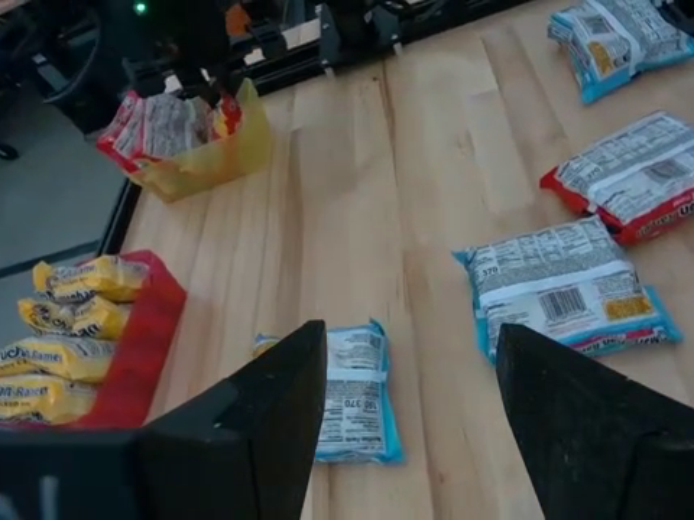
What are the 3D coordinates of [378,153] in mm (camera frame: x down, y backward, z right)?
(-130, -572, 39)

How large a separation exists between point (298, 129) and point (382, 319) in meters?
0.35

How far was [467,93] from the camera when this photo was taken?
0.58 metres

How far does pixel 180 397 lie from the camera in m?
0.47

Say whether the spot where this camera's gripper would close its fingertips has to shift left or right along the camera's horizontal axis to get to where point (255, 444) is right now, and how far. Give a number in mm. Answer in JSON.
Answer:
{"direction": "left", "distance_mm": 29}

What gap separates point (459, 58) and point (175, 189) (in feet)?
1.39

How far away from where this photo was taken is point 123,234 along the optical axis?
666 mm

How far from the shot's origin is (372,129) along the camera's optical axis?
60.4 centimetres

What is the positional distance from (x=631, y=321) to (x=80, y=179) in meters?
3.19

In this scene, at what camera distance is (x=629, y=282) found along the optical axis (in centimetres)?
33.2

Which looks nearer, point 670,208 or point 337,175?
point 670,208

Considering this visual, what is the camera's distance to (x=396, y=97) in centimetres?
62.5

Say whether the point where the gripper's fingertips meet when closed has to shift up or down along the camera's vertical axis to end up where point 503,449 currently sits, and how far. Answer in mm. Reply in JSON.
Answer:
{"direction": "down", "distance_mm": 117}

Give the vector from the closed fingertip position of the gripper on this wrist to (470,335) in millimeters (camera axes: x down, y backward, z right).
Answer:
(44, -281, 88)

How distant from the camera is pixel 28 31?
3.07 m

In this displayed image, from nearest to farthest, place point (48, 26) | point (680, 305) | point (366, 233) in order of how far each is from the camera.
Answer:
point (680, 305), point (366, 233), point (48, 26)

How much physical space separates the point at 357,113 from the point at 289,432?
606mm

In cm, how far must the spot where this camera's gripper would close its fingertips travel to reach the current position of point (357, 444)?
26.7

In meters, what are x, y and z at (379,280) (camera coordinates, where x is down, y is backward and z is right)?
(0.021, -0.458, 0.032)

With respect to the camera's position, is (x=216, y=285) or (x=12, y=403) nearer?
(x=12, y=403)

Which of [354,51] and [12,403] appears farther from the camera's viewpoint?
[354,51]

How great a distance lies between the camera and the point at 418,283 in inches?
17.28

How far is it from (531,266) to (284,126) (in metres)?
0.44

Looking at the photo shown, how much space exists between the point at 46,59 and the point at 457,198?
3.33 meters

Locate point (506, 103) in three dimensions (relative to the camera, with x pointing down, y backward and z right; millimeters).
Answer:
(-184, -539, 188)

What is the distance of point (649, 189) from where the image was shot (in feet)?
1.19

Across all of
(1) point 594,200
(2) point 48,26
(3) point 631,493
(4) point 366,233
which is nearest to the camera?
(3) point 631,493
